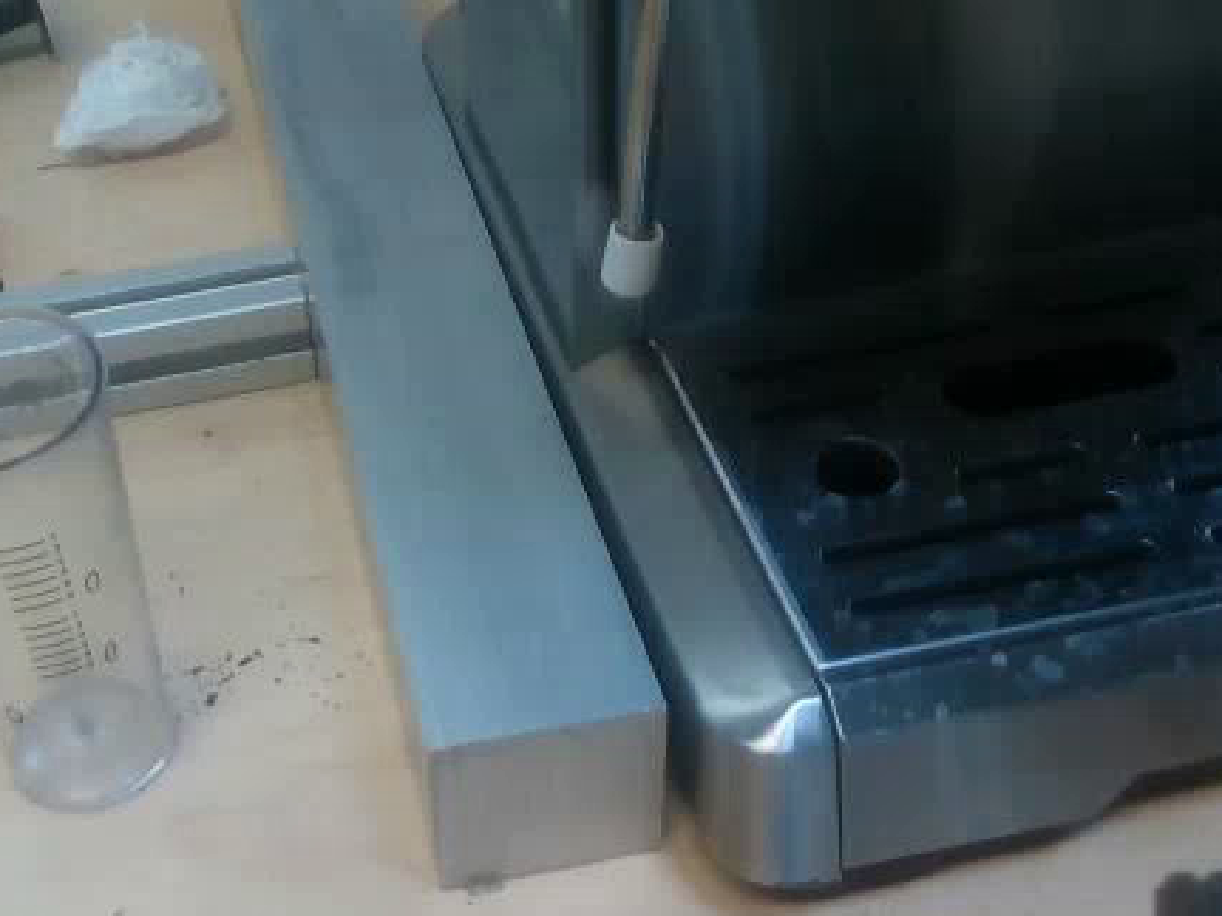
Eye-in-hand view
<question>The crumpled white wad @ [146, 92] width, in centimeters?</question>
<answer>I'd estimate 5 centimeters.</answer>
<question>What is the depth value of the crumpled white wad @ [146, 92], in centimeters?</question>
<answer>The camera is 59 centimeters from the crumpled white wad @ [146, 92].</answer>
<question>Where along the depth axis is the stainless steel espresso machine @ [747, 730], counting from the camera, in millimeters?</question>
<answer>Close to 345 millimeters.</answer>
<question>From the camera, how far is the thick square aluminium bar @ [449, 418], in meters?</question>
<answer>The depth is 0.42 meters.</answer>
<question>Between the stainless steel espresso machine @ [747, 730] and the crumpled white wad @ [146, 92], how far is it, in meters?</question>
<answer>They're about 0.35 meters apart.</answer>
